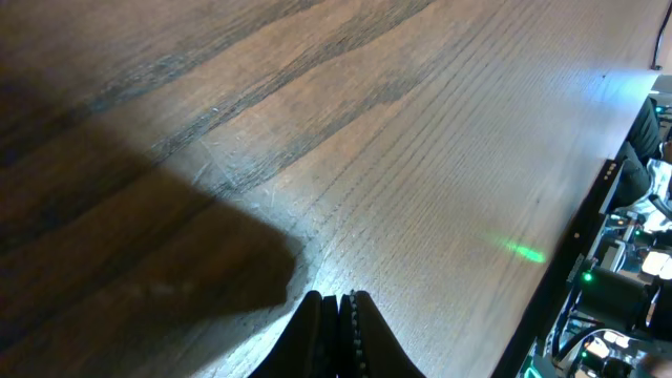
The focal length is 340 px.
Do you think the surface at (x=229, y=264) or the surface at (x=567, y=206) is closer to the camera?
the surface at (x=229, y=264)
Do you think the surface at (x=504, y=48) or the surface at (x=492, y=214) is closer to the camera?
the surface at (x=504, y=48)
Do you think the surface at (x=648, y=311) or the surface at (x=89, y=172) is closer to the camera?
the surface at (x=89, y=172)
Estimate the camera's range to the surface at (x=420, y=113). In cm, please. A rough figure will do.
about 12 centimeters
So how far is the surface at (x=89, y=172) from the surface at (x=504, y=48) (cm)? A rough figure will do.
about 16 centimeters
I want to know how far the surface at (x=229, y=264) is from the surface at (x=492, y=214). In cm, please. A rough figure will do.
about 17 centimeters
